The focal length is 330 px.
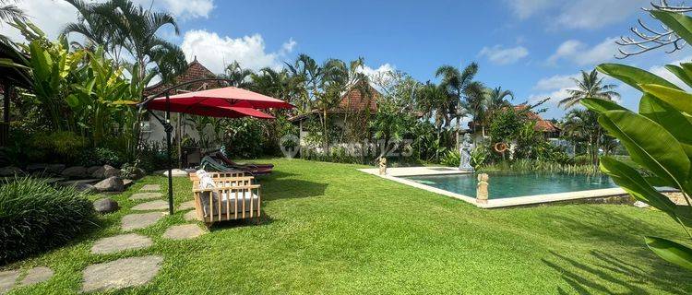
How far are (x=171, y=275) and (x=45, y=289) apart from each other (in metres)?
1.09

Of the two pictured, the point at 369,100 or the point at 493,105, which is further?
the point at 493,105

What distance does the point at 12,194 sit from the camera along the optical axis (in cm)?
408

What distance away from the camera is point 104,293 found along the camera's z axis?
10.1ft

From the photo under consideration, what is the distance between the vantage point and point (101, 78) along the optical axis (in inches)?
351

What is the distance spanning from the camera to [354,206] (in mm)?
6559

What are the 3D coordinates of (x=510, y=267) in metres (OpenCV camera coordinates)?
(2.01, 1.47, 3.99)

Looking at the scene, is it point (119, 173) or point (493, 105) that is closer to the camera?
point (119, 173)

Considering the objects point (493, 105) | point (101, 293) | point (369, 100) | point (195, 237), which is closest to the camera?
point (101, 293)

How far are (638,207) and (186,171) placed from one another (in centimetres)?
1348

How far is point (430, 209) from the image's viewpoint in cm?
679

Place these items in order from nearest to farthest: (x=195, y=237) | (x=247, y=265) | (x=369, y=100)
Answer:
(x=247, y=265), (x=195, y=237), (x=369, y=100)

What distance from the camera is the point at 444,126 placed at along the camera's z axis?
24469 millimetres

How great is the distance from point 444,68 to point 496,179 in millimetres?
10557

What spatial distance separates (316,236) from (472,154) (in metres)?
14.6

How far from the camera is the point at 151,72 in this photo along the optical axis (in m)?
12.5

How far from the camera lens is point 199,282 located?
3352mm

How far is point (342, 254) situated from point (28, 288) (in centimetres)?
320

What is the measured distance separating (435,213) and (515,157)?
1851 cm

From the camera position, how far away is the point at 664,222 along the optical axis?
26.0 ft

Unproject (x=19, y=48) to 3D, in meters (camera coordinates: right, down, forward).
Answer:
(-8.81, -2.68, 8.84)

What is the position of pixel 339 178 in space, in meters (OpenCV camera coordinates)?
(-0.23, 1.03, 10.88)

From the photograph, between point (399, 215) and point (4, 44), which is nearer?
point (399, 215)
